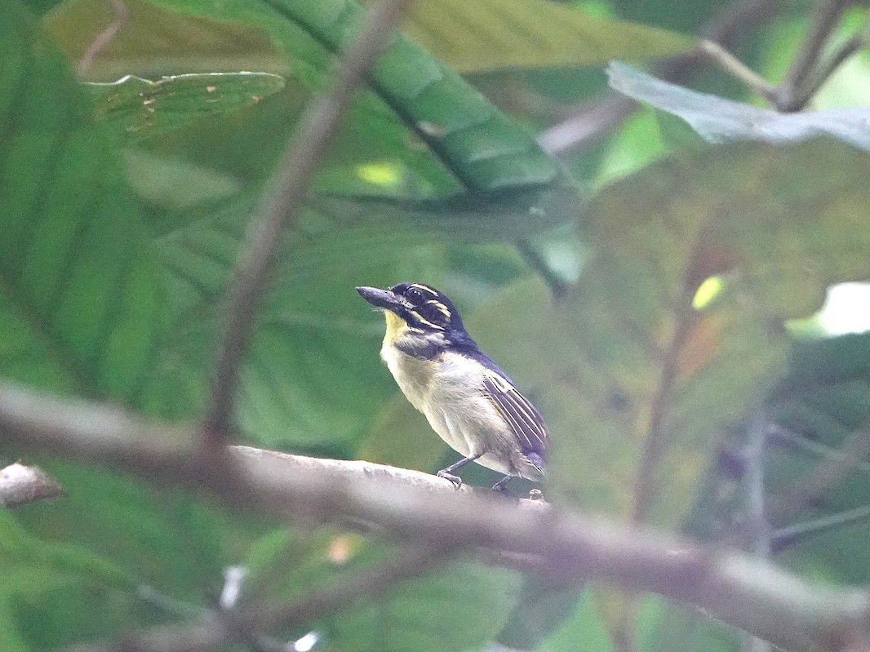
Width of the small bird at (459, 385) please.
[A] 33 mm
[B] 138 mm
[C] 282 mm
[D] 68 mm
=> A
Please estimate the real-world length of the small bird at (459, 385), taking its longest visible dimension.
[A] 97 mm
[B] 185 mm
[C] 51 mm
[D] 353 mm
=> A
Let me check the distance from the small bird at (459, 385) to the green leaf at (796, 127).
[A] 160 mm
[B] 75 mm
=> A
